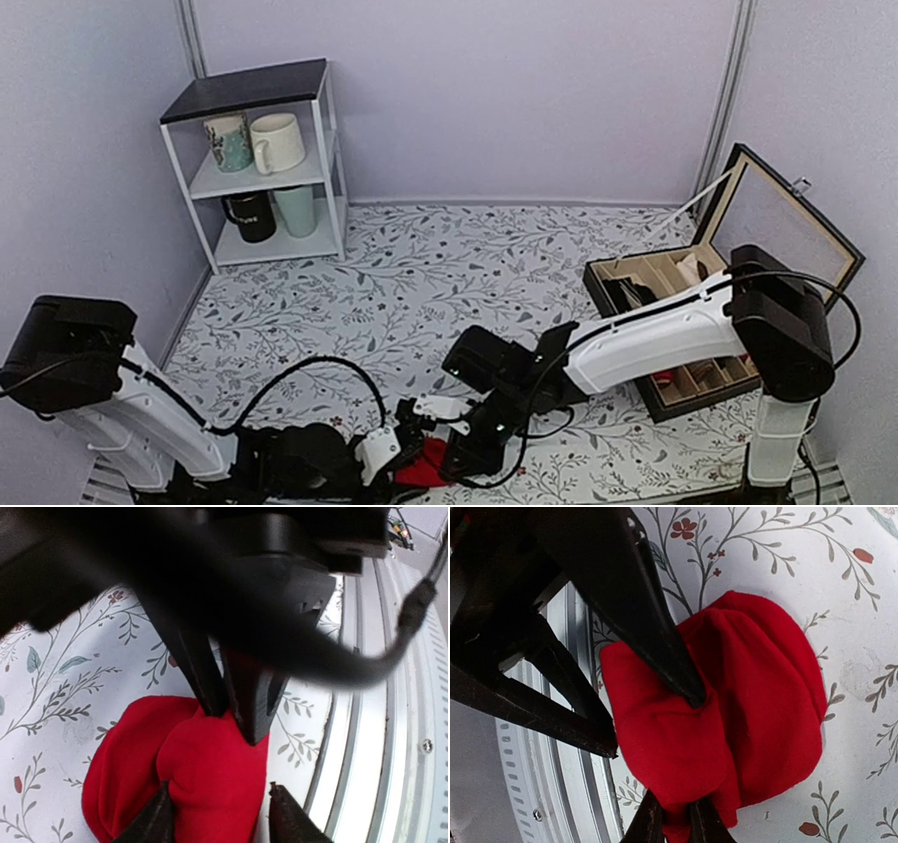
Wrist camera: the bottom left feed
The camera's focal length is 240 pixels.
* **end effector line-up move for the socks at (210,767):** Left by 0.004 m and up by 0.023 m.
